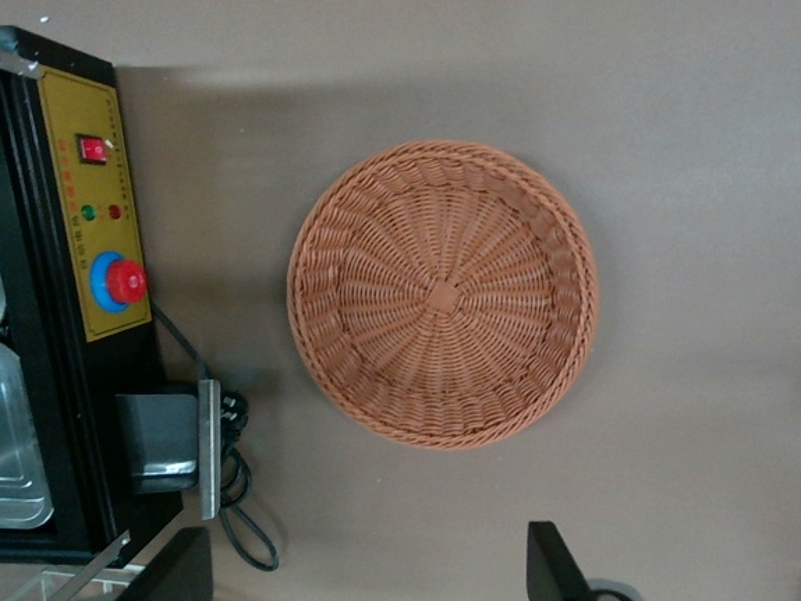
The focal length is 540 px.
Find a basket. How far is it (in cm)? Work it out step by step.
Pixel: (443, 278)
Edge pixels: (289, 294), (596, 294)
Span in the image = 596 - 289 = 307 px
Real span ~ 28.9 cm
Depth = focal length * real span / span in the image = 540 * 28.9 / 307 = 50.8 cm
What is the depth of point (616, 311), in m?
0.550
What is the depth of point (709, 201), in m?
0.517
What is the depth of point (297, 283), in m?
0.515
